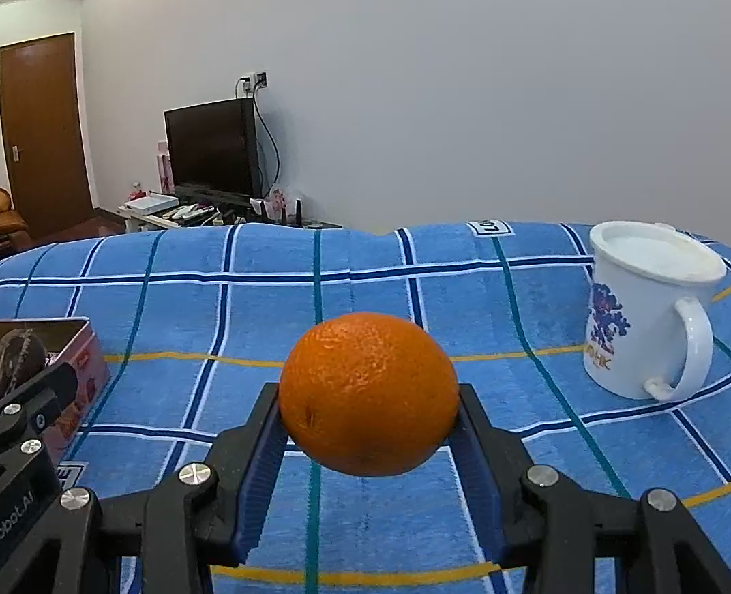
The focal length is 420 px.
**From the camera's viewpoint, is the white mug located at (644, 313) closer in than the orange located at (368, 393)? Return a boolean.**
False

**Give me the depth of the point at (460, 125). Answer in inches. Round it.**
47 in, roughly.

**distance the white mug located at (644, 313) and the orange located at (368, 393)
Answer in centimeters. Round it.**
Around 20 cm.

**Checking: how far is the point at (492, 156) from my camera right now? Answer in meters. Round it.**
That's 1.17 m.

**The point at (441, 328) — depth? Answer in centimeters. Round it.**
Close to 32 cm.

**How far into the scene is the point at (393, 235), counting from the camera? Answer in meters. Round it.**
About 0.36 m from the camera.

